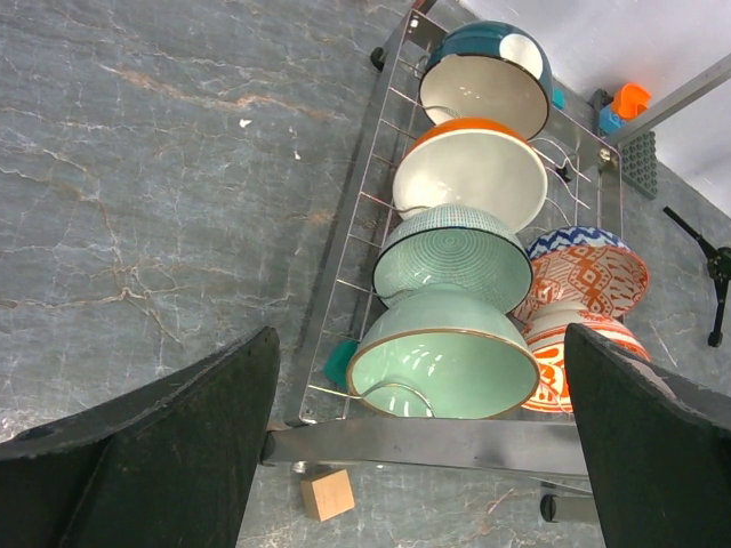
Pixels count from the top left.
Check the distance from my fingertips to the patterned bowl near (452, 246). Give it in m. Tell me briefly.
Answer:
0.177m in a straight line.
